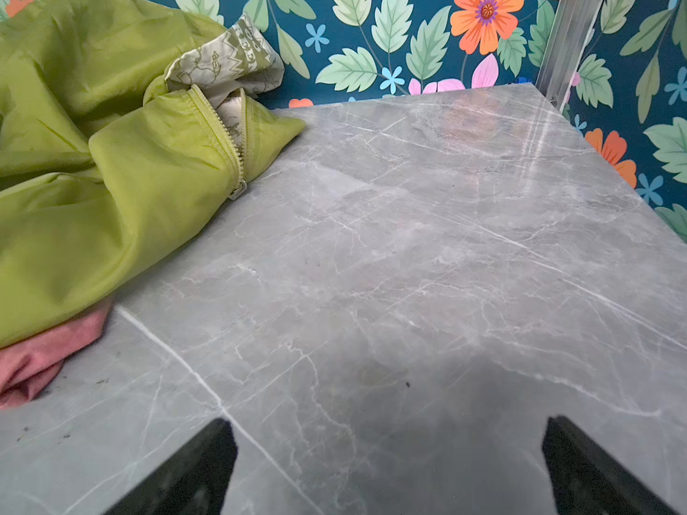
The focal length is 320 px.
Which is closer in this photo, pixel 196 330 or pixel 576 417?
pixel 576 417

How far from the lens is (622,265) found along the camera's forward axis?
0.639 ft

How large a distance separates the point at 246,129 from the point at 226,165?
0.055 m

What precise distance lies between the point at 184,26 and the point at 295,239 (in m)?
0.221

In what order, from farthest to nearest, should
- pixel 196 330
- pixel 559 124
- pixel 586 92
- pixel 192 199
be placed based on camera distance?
pixel 586 92 → pixel 559 124 → pixel 192 199 → pixel 196 330

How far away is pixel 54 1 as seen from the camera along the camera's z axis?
0.282 m

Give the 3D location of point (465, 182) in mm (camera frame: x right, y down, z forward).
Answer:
(111, -63, 270)

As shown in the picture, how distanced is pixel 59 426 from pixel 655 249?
38.6 cm

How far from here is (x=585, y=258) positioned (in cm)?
20.3

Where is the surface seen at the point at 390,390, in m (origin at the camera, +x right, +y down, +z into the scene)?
(0.027, 0.069, 0.173)

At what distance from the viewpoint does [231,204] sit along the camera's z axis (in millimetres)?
292

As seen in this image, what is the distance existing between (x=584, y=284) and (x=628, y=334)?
1.44 inches

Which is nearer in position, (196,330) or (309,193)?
(196,330)

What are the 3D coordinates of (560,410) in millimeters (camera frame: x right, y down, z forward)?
(113, 75, 151)

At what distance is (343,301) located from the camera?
0.213 m

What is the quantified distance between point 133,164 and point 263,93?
0.231 metres

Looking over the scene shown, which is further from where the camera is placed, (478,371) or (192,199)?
(192,199)

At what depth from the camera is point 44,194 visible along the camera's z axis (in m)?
0.205

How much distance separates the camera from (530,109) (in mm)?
337

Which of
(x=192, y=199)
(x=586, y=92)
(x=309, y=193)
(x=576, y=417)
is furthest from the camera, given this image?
(x=586, y=92)

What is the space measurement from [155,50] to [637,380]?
410 mm

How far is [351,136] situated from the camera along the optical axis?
0.340 meters

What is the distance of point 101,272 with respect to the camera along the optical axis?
0.688 ft
